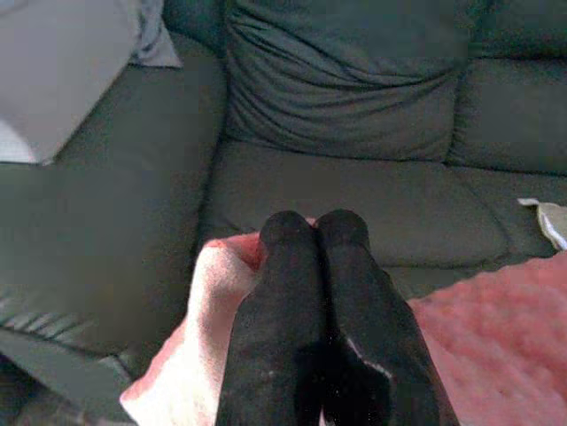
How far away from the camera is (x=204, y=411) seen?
0.099 metres

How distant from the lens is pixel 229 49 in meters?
0.694

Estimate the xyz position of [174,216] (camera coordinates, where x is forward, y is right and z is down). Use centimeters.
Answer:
(42.2, -13.2, 0.4)

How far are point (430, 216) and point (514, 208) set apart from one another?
0.653 feet

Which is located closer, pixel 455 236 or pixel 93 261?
pixel 93 261

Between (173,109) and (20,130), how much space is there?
0.759ft

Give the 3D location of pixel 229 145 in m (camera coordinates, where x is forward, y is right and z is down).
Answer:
(0.703, -0.112, -0.131)

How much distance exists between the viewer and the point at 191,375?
0.097 m

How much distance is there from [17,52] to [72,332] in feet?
0.768

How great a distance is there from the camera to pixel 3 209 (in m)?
0.316

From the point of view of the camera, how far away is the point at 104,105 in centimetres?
45.4

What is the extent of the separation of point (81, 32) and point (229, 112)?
35.2 centimetres

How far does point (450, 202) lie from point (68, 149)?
62.1 cm

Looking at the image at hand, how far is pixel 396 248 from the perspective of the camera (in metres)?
0.578

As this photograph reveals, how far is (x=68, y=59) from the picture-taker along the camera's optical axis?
36.9 cm

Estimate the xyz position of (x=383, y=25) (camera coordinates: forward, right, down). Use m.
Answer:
(0.644, 0.175, -0.339)

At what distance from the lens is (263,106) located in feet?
2.276

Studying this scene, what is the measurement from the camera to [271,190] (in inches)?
24.39

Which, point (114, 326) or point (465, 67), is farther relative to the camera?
point (465, 67)

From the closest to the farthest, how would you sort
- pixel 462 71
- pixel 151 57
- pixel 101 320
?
pixel 101 320, pixel 151 57, pixel 462 71

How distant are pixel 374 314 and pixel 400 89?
738 mm

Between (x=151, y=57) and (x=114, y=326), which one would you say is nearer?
(x=114, y=326)

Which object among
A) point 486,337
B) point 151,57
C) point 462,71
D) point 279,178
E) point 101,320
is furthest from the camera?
point 462,71
